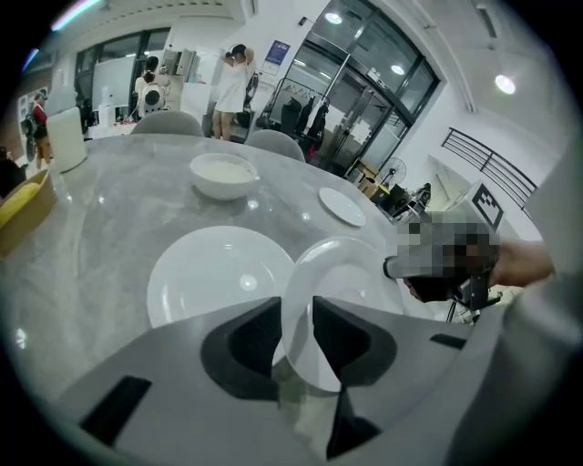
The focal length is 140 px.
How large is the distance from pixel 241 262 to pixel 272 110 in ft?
10.60

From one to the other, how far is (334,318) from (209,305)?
10.7 centimetres

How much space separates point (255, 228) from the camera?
195mm

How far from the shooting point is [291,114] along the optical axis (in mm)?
1687

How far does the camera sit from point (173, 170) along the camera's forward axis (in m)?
0.20

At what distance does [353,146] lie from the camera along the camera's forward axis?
3.19m

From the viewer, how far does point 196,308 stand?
0.10 meters

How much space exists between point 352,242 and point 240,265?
0.12m

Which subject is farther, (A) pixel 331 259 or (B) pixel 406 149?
(B) pixel 406 149

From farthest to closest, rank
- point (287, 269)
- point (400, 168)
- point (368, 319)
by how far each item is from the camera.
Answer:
point (400, 168)
point (287, 269)
point (368, 319)

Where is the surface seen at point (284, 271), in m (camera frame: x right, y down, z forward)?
(-0.012, 0.049, 0.158)

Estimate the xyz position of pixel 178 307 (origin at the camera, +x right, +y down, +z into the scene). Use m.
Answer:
(-0.100, 0.066, 0.087)

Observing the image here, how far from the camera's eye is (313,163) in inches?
133.36

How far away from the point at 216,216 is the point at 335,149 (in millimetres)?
3856

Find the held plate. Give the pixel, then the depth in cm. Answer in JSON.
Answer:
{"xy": [351, 292], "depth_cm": 13.2}

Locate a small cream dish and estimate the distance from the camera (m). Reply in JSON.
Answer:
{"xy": [223, 174], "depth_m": 0.196}

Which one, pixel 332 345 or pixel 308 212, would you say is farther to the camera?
pixel 308 212

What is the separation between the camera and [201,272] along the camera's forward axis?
118 mm

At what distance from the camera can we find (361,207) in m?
0.46
